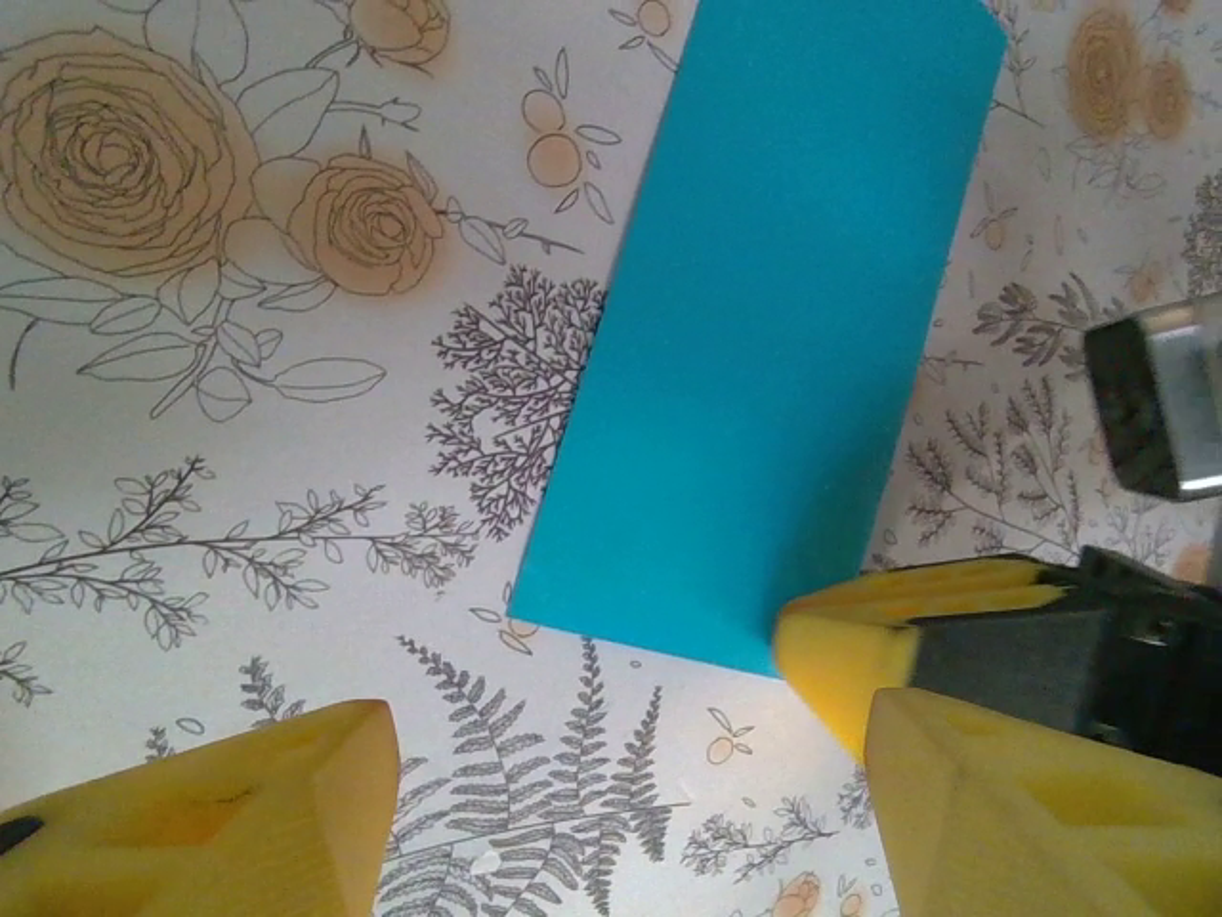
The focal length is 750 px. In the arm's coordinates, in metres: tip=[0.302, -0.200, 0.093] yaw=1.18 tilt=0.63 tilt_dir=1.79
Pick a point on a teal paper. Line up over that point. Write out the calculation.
Teal paper: pixel (718, 478)
Spot straight below the gripper: (444, 589)
Error right in the picture ≈ 0.071 m
Error up in the picture ≈ 0.019 m
Picture right, in the arm's axes = (cos(yaw), sin(yaw)) = (cos(1.18), sin(1.18)) = (0.381, 0.925)
Picture up, in the arm's axes = (-sin(yaw), cos(yaw)) = (-0.925, 0.381)
Move = error right × picture right + error up × picture up = 0.071 × (0.381, 0.925) + 0.019 × (-0.925, 0.381) = (0.009, 0.073) m
Target = tip + move = (0.302, -0.200) + (0.009, 0.073) = (0.311, -0.127) m
Length of the move = √(0.009² + 0.073²) = 0.074 m
Lined up already (within 0.02 m)? 0.074 ≥ 0.02, so no
